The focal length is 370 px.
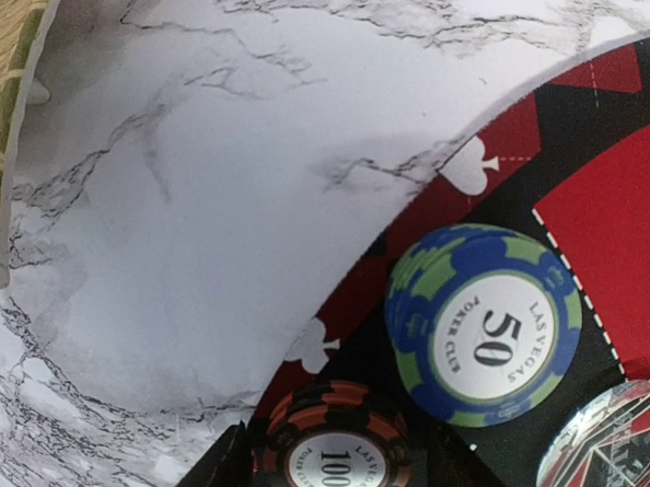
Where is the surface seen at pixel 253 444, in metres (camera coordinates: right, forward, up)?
(-0.021, 0.096, -0.059)

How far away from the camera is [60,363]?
102mm

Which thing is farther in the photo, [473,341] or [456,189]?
[456,189]

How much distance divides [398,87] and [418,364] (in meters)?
0.064

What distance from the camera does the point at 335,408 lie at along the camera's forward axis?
8.3cm

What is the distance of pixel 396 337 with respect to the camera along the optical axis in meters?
0.066

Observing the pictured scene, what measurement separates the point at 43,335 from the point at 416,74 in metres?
0.143

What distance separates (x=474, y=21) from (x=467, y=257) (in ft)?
0.214

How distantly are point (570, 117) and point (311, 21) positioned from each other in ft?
0.238

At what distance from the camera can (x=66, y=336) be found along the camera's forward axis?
0.100m

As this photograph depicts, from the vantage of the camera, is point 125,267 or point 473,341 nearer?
point 473,341

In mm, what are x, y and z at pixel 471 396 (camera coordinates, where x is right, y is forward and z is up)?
(29, 65, -30)

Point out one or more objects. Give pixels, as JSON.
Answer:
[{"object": "clear disc", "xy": [612, 445]}]

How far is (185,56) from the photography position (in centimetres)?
8.7

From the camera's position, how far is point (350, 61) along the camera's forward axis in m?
0.084

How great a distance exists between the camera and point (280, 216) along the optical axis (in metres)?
0.090

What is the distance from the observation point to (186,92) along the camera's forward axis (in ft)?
0.288
